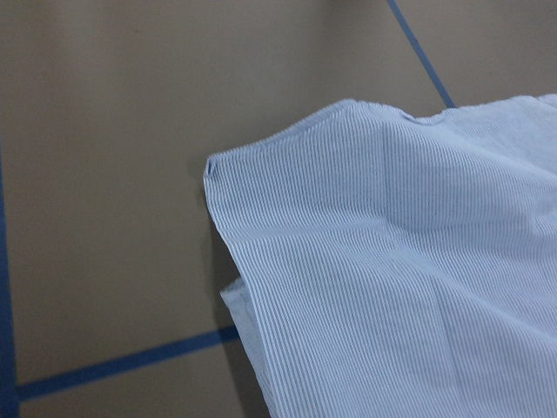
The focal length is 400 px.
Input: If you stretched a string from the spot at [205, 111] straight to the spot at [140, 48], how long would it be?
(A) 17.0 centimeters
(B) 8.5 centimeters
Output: (B) 8.5 centimeters
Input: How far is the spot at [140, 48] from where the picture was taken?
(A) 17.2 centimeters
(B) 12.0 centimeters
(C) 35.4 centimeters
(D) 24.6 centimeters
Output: (C) 35.4 centimeters
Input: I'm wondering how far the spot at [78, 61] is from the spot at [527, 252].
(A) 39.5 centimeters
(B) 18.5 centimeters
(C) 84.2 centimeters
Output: (A) 39.5 centimeters
